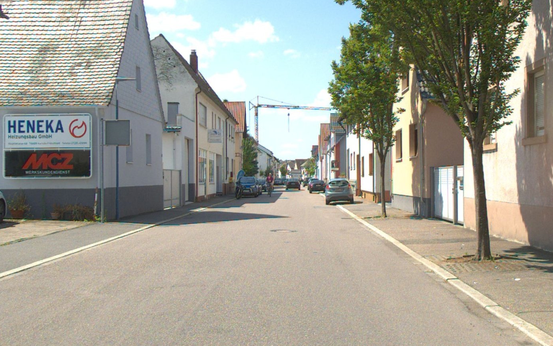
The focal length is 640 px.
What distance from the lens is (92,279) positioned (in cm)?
1002

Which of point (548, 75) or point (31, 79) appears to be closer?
point (548, 75)

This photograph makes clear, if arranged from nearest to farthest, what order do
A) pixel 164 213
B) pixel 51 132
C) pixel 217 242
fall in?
pixel 217 242 < pixel 51 132 < pixel 164 213

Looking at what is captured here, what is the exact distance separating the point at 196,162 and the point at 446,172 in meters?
22.1

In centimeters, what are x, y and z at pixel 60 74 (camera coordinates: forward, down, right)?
(2396, -343, -791)

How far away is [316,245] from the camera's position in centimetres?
1457

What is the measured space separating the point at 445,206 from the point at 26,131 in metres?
14.7

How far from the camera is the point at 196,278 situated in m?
9.80

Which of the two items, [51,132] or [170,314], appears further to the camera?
[51,132]

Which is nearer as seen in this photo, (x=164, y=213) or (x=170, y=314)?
(x=170, y=314)

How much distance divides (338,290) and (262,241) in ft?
22.1

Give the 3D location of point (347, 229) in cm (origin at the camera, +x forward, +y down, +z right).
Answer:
(1953, 164, 217)

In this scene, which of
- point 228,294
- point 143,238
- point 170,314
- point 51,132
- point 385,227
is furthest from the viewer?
point 51,132

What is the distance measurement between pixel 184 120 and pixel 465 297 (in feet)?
96.2

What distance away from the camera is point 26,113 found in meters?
22.9

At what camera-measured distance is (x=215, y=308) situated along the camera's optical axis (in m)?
7.50

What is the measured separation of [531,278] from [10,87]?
20.1m

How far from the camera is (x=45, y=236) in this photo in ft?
57.0

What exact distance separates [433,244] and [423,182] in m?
9.51

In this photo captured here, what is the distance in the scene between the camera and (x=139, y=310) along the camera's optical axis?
7.53 m

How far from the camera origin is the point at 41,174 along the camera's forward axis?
22638mm

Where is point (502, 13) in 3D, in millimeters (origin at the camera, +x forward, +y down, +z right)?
(9619, -2296, 3425)

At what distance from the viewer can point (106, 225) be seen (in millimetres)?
20995
